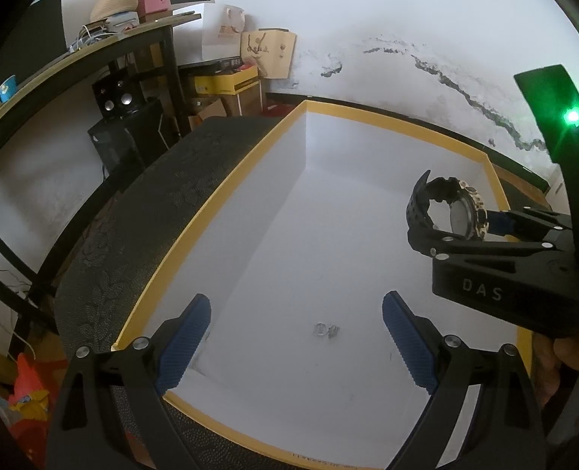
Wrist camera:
The difference in camera distance, the spot at pixel column 230, row 102 minus the spot at pixel column 359, row 172, is 751 mm.
The difference in camera distance, the spot at pixel column 363, row 42 minus the spot at pixel column 290, row 290, is 762 mm.
The spot at pixel column 232, row 315 lies at roughly 206 mm from the camera.
Looking through the camera, the spot at pixel column 325, row 342 is about 190 mm away.
The z-distance from the camera to the spot at pixel column 447, row 148 is 212 mm.
The distance of the spot at pixel column 232, row 315 from the spot at pixel column 290, row 290 is about 62 mm.
distance from the spot at pixel column 325, row 342 to the spot at pixel column 230, row 102 is roughly 1222 mm
